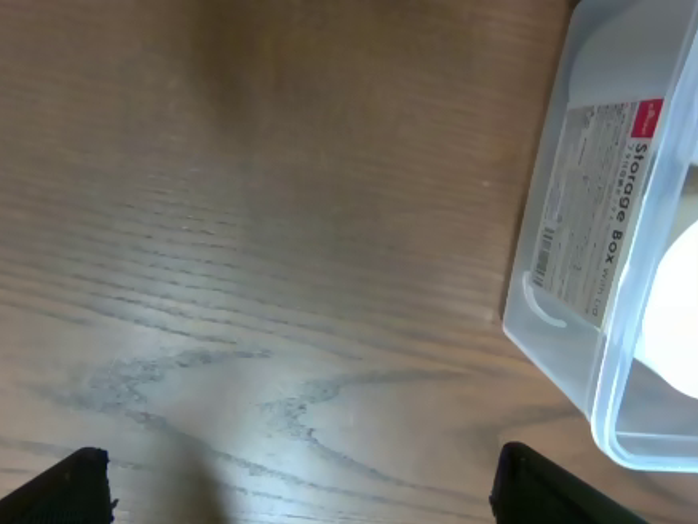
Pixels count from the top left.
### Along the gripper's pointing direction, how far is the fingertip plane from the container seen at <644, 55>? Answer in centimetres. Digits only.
12.4

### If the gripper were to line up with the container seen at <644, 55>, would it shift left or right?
right

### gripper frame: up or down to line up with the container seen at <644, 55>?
up

